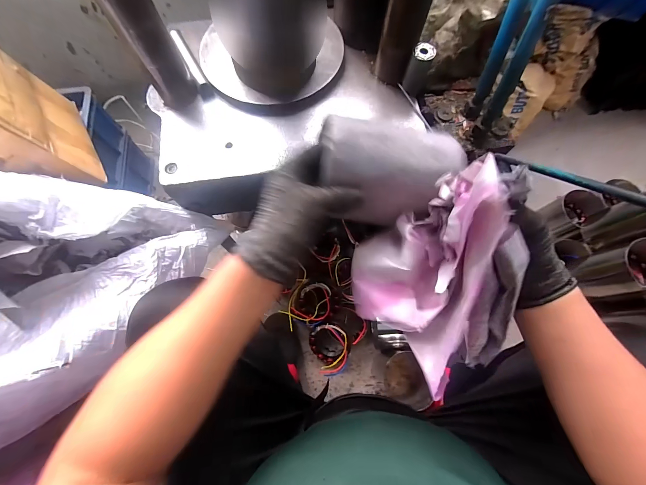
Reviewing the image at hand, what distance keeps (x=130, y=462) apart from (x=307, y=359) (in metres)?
0.57

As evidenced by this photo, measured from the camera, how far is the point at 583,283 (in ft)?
2.22

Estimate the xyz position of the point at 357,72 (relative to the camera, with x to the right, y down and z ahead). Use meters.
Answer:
(0.065, -0.322, 0.530)

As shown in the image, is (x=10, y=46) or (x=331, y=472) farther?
(x=10, y=46)

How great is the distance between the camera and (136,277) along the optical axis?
50.8 centimetres

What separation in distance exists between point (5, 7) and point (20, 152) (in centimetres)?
74.6

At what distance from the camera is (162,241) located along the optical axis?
20.48 inches

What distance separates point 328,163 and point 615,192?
0.33 m

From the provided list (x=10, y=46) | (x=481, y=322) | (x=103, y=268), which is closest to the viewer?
(x=481, y=322)

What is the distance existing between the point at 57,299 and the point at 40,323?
1.71 inches

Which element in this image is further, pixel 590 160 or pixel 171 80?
pixel 590 160

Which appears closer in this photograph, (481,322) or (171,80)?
(481,322)

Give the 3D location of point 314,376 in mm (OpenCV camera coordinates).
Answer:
(-23, 371, 771)

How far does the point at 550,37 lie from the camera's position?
818 millimetres

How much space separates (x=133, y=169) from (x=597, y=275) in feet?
4.09

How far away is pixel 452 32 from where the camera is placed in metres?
0.59

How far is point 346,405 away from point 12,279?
0.59 metres

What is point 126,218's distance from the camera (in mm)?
518

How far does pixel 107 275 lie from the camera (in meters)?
0.49

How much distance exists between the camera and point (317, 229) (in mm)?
275

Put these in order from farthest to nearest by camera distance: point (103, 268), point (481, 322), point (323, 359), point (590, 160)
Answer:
point (590, 160) → point (323, 359) → point (103, 268) → point (481, 322)

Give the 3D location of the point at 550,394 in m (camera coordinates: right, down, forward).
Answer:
(0.252, 0.168, 0.309)

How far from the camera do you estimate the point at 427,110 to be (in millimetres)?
616
